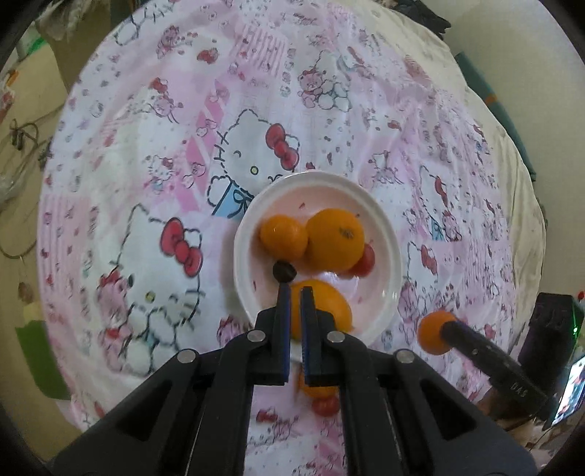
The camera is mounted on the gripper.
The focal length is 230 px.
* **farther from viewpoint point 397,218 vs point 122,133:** point 397,218
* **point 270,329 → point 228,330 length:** 0.109 m
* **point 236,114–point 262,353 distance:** 0.239 m
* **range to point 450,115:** 0.483 m
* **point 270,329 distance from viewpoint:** 0.085 m
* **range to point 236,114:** 0.222 m
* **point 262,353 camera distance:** 0.074 m
